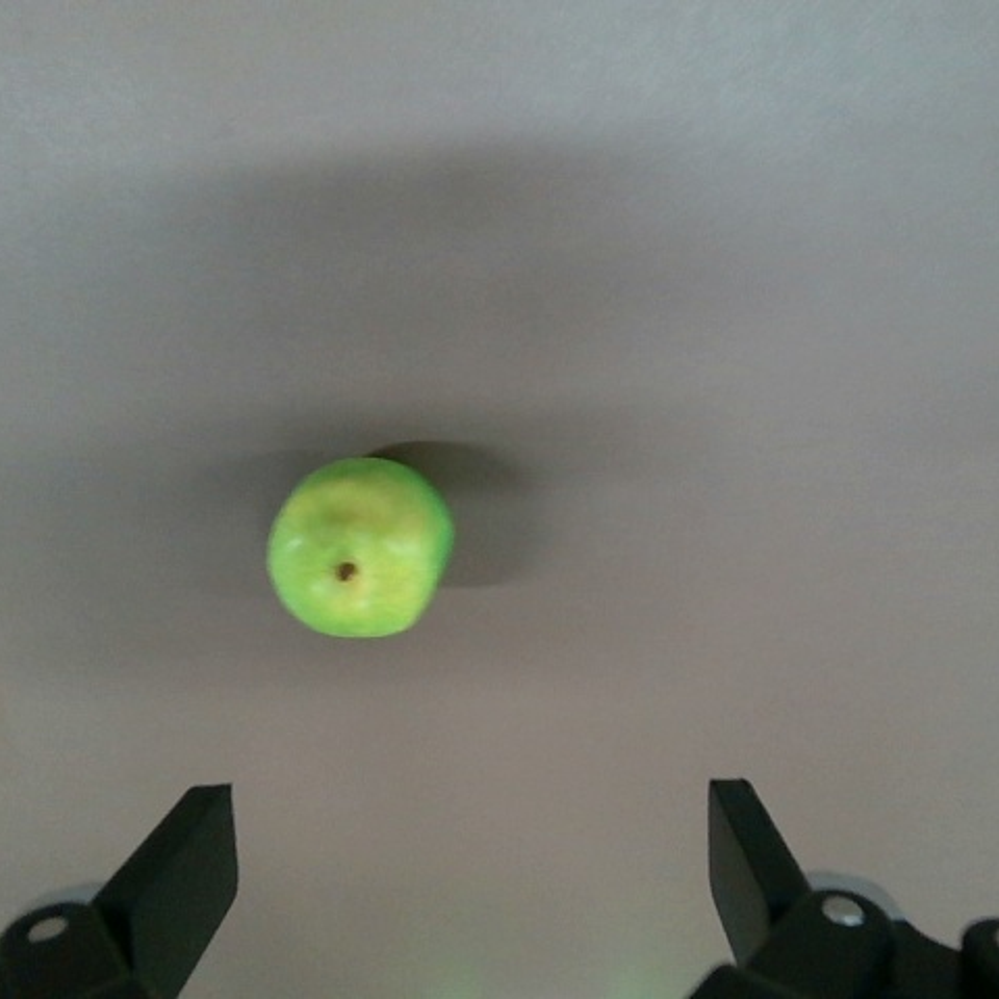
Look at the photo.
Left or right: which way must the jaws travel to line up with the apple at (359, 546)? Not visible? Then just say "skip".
Left

